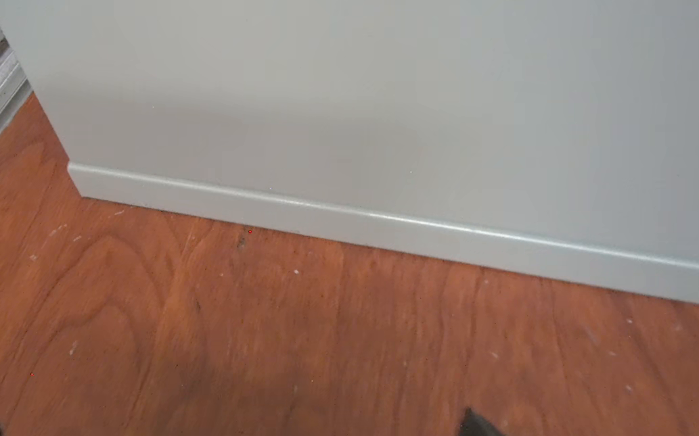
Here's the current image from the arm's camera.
Pixel (499, 263) sits 0.19 meters from the camera.
The distance between the camera and pixel (568, 3) comes out to 0.11 meters.
Pixel (444, 434) has a depth from the camera of 0.16 meters.
